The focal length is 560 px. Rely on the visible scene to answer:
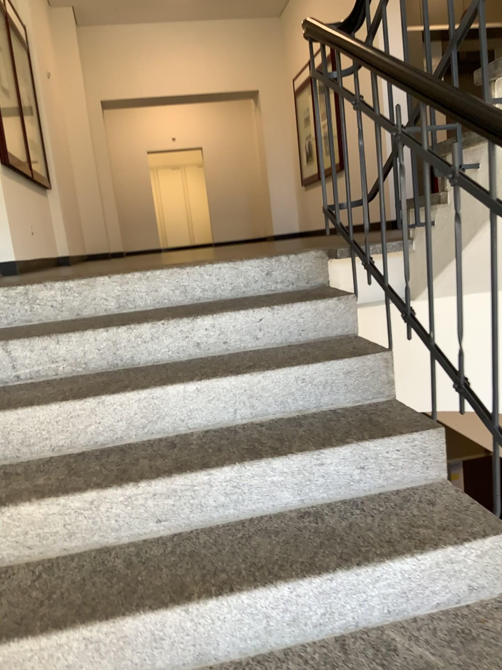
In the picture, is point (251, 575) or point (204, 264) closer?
point (251, 575)

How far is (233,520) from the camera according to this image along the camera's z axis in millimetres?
1479

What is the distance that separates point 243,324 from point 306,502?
72 centimetres

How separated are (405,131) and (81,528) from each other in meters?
1.43

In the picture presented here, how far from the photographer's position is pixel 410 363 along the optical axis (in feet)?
8.03

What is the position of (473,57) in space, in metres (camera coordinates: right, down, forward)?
(0.66, -0.80, 1.66)

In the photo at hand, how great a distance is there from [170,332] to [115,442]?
0.46 m

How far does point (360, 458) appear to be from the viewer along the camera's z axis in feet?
4.99

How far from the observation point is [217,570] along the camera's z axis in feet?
4.16

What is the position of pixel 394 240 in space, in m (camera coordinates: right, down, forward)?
(0.58, -0.35, 2.23)

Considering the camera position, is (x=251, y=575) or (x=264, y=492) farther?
(x=264, y=492)

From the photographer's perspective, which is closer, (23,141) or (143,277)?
(143,277)

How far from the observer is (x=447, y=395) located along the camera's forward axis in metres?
2.27

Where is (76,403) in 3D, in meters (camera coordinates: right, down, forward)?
(-0.51, 0.22, 1.65)

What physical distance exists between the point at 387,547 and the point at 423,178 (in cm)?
100

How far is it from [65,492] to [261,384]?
651 millimetres

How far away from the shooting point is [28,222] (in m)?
4.51

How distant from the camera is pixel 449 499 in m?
1.46

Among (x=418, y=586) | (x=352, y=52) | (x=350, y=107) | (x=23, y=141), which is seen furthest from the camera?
(x=23, y=141)

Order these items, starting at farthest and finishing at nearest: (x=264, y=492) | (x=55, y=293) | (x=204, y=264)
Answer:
(x=204, y=264)
(x=55, y=293)
(x=264, y=492)

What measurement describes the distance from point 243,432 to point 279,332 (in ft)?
1.63

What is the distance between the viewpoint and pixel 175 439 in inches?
65.6

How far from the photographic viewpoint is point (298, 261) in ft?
7.74
